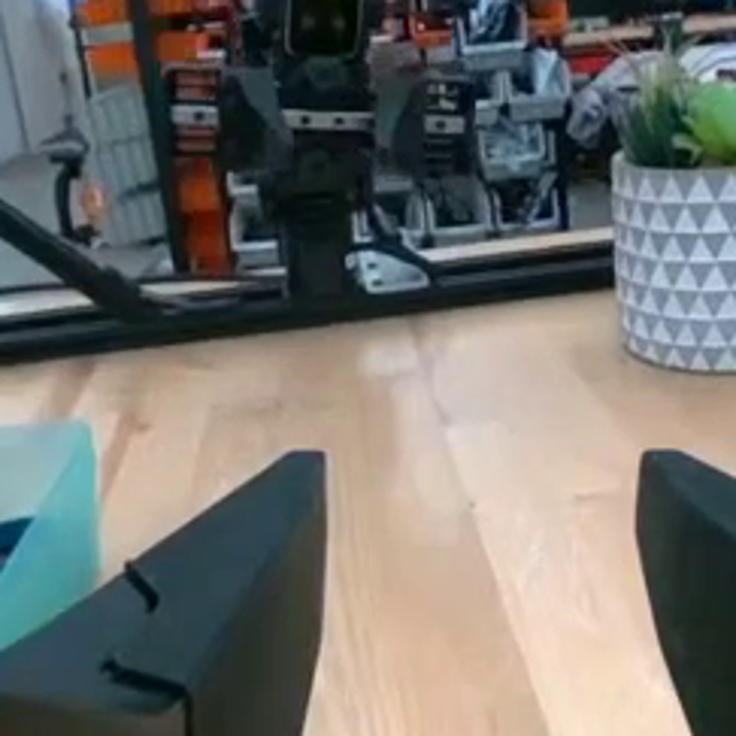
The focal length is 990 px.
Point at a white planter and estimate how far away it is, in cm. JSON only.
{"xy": [719, 225], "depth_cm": 56.2}
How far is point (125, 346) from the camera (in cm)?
75.6
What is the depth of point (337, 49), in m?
0.578
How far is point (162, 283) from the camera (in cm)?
91.0
